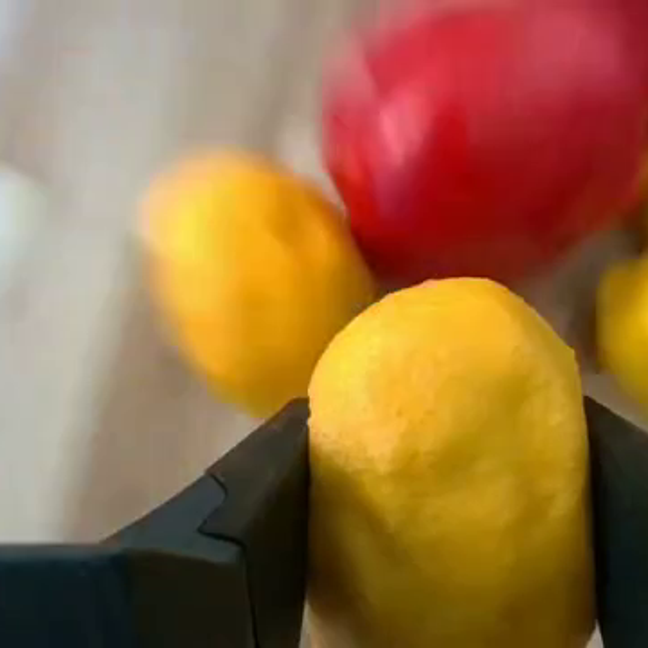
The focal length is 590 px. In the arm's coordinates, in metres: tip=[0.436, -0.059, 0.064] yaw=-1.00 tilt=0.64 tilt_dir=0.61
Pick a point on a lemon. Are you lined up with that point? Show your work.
Lemon: at (447, 472)
Spot straight below the gripper: (437, 430)
Offset right in the image ≈ 0.000 m
Offset up in the image ≈ -0.009 m
Image right, in the arm's axes = (cos(yaw), sin(yaw)) = (cos(-1.00), sin(-1.00)) = (0.540, -0.841)
Image up, in the arm's axes = (-sin(yaw), cos(yaw)) = (0.841, 0.540)
Move = offset right · image right + offset up · image up = 0.000 · (0.540, -0.841) + (-0.009) · (0.841, 0.540) = (-0.008, -0.005) m
Target = tip + move = (0.436, -0.059) + (-0.008, -0.005) = (0.428, -0.064) m
Distance to move = √((-0.008)² + (-0.005)²) = 0.009 m
Lined up (within 0.02 m)? 0.009 < 0.02, so yes
